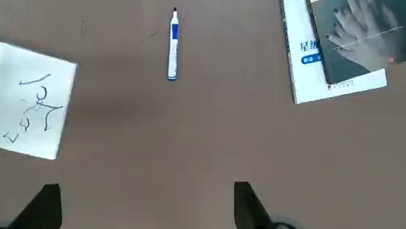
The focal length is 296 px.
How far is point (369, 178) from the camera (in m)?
0.610
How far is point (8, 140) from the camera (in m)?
0.600
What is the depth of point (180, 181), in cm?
62.3
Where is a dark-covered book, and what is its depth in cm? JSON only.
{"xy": [359, 22], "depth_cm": 52.3}
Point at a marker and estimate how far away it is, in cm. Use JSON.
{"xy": [172, 45], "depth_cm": 55.4}
